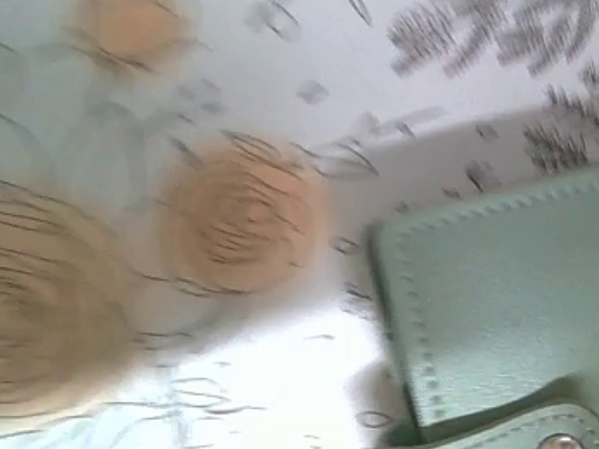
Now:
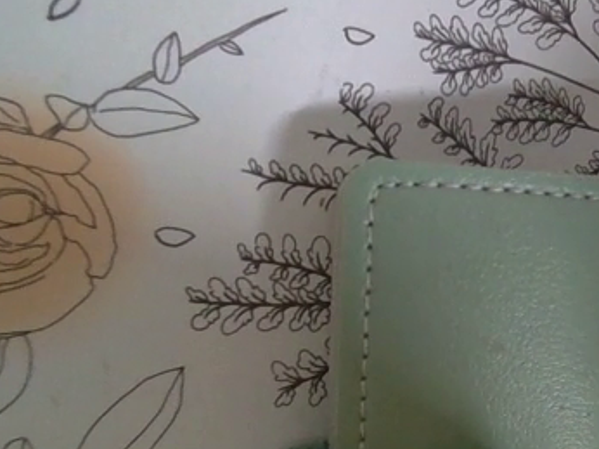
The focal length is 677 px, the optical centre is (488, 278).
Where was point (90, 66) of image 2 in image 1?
[320, 130]
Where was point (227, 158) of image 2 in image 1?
[387, 199]
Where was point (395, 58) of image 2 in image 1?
[507, 149]
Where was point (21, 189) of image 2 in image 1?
[264, 201]
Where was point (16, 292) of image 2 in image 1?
[245, 265]
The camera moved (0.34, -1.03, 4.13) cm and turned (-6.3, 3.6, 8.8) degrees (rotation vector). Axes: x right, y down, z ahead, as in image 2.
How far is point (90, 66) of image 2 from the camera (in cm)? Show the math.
Match in image 1: (320, 130)
Lens distortion: small
With the camera's turn undone = (320, 130) rotated by (6.3, -3.6, -8.8) degrees = (241, 79)
Parallax in x = 241 - 90 = 151 px
Pixels from centre = 241 - 488 = -247 px
Depth = (focal length × move right - pixels from centre × move ahead) / parallax = (677 × 0.34 - (-247) × 4.13) / 151 = (230.18 - (-1020.11)) / 151 = 1250.29 / 151 = 8.3 cm
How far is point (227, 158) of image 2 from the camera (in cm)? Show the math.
Match in image 1: (387, 199)
Lens distortion: small
With the camera's turn undone = (387, 199) rotated by (6.3, -3.6, -8.8) degrees = (324, 141)
Parallax in x = 324 - 227 = 97 px
Pixels from centre = 324 - 488 = -164 px
Depth = (focal length × move right - pixels from centre × move ahead) / parallax = (677 × 0.34 - (-164) × 4.13) / 97 = (230.18 - (-677.32)) / 97 = 907.5 / 97 = 9.4 cm
